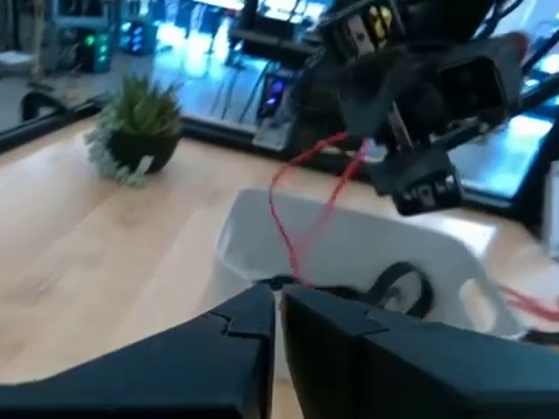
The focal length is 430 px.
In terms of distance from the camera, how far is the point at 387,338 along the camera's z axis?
66mm

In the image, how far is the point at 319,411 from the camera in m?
0.082

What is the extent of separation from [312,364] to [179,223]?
1.275 ft

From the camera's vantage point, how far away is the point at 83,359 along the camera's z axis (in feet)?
0.867

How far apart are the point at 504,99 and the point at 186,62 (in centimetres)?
437.8

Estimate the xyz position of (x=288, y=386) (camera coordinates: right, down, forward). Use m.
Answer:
(0.006, 0.119, 0.290)

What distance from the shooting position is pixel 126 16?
426.3 centimetres

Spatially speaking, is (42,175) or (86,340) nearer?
(86,340)

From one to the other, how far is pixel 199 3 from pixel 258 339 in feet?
14.937

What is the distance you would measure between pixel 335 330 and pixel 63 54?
4.806 meters

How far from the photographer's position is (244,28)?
1.287 meters

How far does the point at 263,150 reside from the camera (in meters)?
0.721

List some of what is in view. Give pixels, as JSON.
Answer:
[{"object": "red strand", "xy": [338, 188]}]

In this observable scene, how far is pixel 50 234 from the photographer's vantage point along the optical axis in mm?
380

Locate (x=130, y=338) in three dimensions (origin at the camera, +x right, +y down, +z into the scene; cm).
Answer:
(-10.5, 9.1, 29.2)

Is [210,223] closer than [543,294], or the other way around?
[210,223]

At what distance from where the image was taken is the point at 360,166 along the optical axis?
0.725 meters

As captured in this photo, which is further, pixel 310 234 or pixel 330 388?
pixel 310 234
